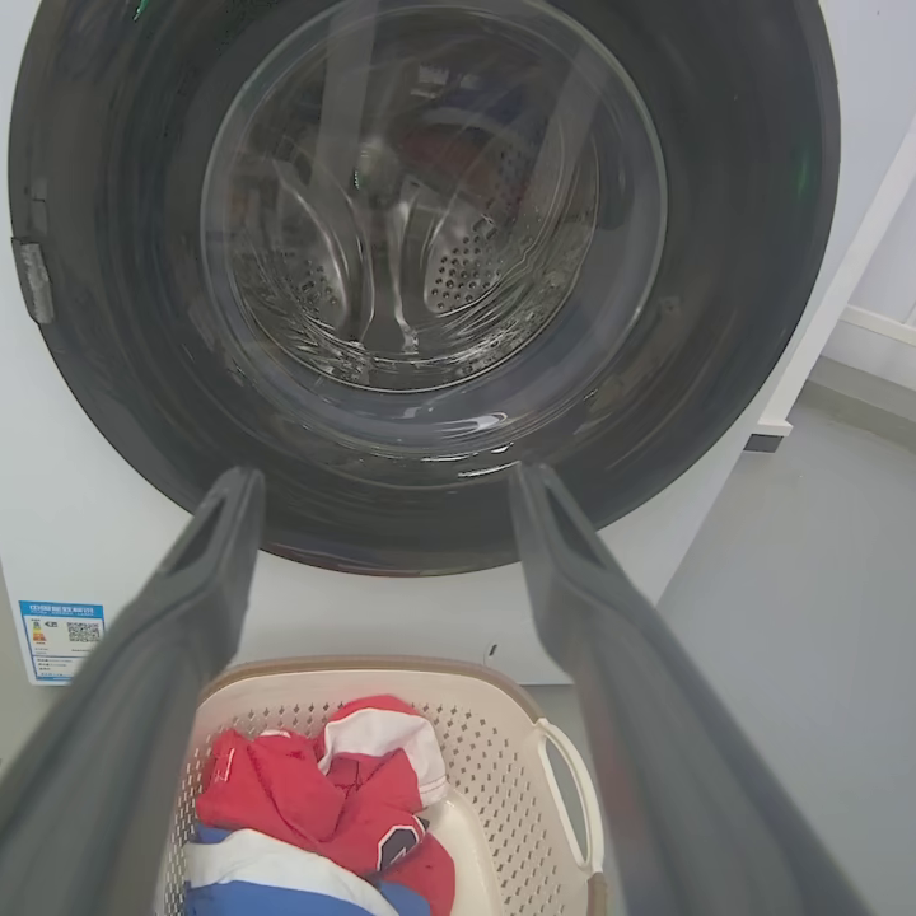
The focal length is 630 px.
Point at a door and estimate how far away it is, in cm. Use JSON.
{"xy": [113, 190], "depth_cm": 34.6}
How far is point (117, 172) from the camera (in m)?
0.342
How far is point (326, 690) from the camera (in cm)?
53.2
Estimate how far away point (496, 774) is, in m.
0.546
